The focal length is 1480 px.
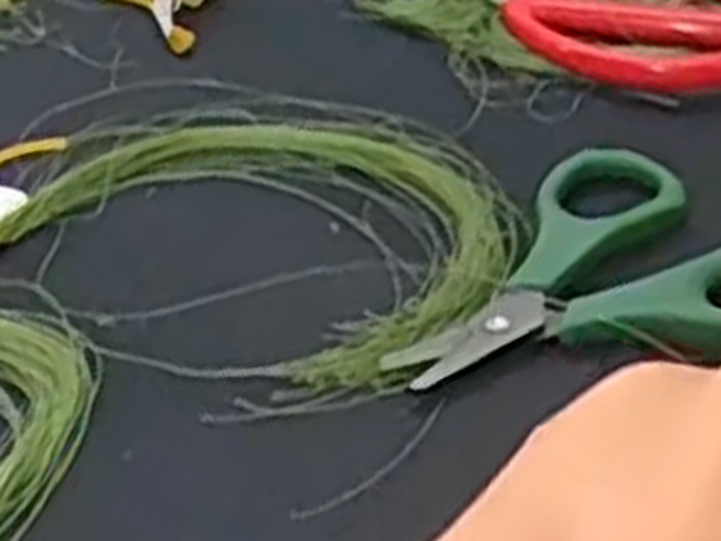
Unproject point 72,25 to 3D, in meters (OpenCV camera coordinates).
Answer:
(-0.086, -0.073, 0.436)

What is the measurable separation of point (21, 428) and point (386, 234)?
100 millimetres

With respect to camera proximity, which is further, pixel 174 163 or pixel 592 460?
pixel 174 163

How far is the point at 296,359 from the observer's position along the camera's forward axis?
0.307 m

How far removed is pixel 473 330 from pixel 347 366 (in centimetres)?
2.8

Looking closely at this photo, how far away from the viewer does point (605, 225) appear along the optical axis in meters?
0.338

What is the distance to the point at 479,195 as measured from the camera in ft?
1.170

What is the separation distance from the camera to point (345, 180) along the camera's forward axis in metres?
0.364

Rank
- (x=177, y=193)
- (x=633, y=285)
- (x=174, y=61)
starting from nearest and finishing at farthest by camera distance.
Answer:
(x=633, y=285), (x=177, y=193), (x=174, y=61)

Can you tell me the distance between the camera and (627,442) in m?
0.136

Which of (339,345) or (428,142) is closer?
(339,345)

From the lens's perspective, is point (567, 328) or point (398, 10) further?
point (398, 10)

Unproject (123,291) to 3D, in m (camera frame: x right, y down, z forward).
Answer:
(-0.053, 0.005, 0.328)

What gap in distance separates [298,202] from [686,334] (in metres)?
0.098

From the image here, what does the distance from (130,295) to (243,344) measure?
3.2 centimetres

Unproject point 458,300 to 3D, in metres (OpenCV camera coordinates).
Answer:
(0.021, 0.006, 0.322)

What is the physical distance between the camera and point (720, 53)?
0.400 meters

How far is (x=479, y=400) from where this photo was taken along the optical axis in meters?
0.300

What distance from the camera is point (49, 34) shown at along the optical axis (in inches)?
16.96

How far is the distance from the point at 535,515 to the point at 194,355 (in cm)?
18.0

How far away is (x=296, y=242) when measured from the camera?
0.345 metres

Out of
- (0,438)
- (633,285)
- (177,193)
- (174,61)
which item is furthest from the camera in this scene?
(174,61)

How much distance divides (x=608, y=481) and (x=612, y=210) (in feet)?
0.711
